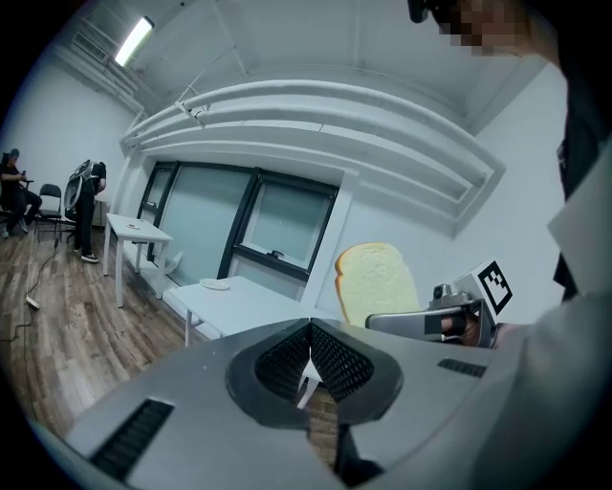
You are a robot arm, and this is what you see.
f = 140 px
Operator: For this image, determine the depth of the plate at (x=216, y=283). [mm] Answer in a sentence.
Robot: The range from the camera to the plate at (x=216, y=283) is 764 millimetres.
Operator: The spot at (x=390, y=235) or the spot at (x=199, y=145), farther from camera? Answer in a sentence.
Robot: Of the two, the spot at (x=390, y=235) and the spot at (x=199, y=145), the farther is the spot at (x=199, y=145).
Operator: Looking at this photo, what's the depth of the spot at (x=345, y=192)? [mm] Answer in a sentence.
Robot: The picture puts the spot at (x=345, y=192) at a depth of 990 millimetres.
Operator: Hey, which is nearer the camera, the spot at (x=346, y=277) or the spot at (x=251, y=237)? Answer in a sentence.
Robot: Weighing the spot at (x=346, y=277) against the spot at (x=251, y=237) for camera distance, the nearer is the spot at (x=346, y=277).
